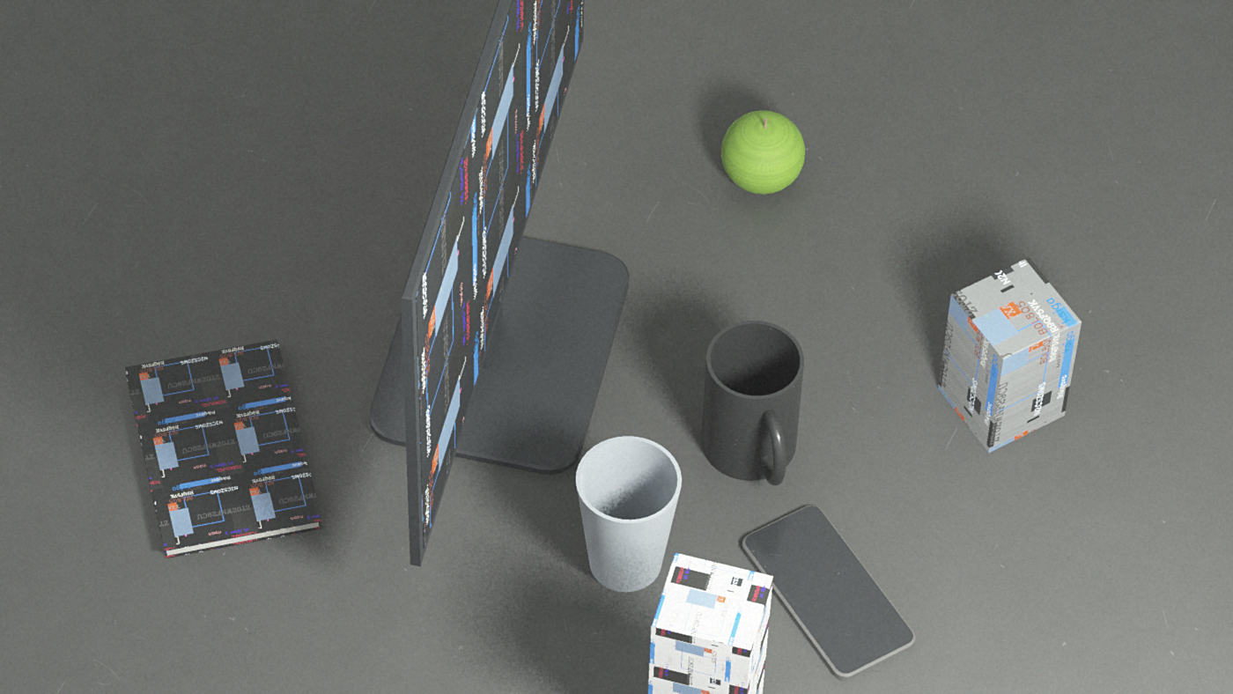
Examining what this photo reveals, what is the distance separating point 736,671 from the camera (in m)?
3.00

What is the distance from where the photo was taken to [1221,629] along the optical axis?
3.21 metres

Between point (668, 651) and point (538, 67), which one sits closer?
point (668, 651)

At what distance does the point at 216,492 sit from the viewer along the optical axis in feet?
10.68

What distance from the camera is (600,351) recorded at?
3344 mm

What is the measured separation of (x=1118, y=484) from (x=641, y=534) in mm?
402

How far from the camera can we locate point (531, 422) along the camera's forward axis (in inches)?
130.00

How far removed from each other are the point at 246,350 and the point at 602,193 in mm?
331

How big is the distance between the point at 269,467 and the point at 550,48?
15.42 inches

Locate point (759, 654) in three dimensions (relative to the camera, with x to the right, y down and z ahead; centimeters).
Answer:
(10.3, 22.3, 304.8)

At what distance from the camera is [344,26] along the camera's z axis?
355.5 cm

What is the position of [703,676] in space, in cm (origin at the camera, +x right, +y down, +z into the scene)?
(6.2, 23.6, 301.8)

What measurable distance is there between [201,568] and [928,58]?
2.562 ft

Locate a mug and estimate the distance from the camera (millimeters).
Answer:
[752, 401], 3200 millimeters

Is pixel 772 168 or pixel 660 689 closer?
pixel 660 689

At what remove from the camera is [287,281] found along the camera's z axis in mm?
3393

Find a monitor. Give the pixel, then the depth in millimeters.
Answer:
(498, 289), 3246 millimeters

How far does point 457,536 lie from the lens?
3248mm

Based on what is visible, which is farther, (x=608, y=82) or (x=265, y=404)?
(x=608, y=82)
